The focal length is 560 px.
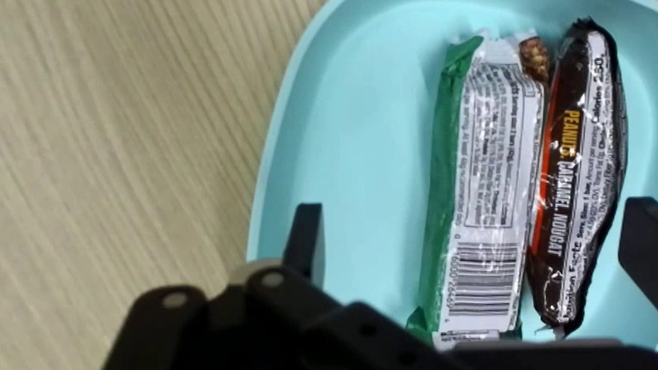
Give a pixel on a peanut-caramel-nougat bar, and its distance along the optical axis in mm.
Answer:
(575,188), 203 mm

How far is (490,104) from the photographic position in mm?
194

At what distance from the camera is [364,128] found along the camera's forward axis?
22.0 centimetres

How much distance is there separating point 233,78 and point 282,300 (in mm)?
121

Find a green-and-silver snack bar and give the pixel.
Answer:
(492,197)

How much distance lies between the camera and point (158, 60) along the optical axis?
0.206 meters

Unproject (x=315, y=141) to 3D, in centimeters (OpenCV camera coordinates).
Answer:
(-0.5, -1.7, 22.0)

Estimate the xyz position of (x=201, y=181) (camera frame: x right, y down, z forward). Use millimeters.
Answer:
(-49, -2, 220)

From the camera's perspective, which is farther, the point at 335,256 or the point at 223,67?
the point at 335,256

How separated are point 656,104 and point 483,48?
88mm

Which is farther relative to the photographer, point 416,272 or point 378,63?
point 416,272

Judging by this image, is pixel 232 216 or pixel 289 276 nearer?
pixel 289 276

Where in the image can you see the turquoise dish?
(365, 119)

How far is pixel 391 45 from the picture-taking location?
0.213 meters

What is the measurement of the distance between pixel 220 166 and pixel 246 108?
0.025 metres

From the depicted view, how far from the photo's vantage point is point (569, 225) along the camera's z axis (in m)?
0.206

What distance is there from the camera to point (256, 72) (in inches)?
8.29

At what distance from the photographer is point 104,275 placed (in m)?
0.225

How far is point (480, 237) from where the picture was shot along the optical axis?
0.679 feet

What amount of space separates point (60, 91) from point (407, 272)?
152 mm
